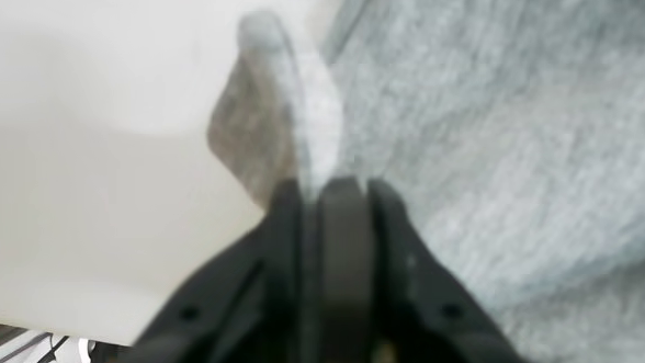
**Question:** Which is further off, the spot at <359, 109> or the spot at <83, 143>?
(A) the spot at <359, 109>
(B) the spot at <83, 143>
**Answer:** B

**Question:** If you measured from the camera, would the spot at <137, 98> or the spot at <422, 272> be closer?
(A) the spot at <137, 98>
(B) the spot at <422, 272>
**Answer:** B

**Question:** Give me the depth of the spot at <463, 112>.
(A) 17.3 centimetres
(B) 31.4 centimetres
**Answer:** A

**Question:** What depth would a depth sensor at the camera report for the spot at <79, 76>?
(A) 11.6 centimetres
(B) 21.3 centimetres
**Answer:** B

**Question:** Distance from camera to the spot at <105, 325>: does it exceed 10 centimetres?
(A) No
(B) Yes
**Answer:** B

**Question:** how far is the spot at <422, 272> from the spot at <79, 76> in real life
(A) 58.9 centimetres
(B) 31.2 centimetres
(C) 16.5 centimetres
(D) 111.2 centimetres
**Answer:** C

